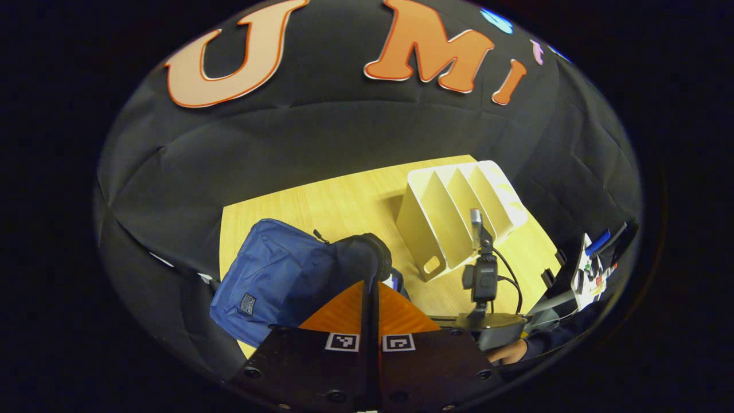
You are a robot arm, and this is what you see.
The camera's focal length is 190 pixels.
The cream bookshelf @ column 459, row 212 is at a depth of 376 millimeters.
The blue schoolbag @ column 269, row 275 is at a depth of 317 millimeters.
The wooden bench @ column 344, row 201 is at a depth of 583 millimeters.
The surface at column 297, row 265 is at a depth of 349 millimeters.
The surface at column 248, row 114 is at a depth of 286 millimeters.
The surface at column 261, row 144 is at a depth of 377 millimeters.
